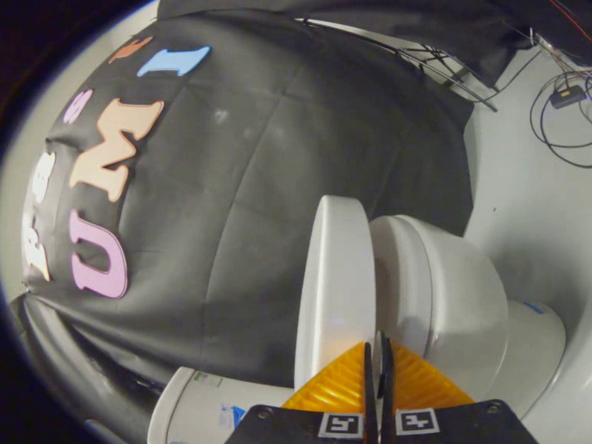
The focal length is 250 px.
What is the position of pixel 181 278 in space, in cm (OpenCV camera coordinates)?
(-36.7, 18.1, 71.4)

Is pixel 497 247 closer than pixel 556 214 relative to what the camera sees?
No

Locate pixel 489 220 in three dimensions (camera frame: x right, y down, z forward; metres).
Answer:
(0.538, -0.018, 0.567)

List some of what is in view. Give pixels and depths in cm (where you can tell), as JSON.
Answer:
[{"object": "pale floor", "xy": [584, 252], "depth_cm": 23.6}, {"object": "small black box", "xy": [568, 97]}, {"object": "white tank", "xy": [203, 414]}, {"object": "black booth cloth", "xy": [244, 192], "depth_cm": 69.0}]

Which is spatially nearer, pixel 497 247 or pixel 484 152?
pixel 497 247

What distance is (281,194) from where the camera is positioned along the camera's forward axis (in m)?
0.682

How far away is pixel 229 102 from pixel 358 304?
0.775m

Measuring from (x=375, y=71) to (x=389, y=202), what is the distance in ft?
1.761

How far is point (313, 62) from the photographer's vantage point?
0.673 m

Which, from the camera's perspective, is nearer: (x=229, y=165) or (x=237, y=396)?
(x=237, y=396)

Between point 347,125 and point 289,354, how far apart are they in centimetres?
81.2

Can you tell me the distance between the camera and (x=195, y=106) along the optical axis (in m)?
0.697

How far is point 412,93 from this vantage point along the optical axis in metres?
0.709

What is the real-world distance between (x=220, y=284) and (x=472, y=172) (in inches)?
36.90

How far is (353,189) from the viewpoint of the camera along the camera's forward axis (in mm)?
670

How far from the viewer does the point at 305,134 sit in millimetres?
670

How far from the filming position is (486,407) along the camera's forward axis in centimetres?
4.2

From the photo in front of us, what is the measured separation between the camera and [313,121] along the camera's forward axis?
26.32 inches
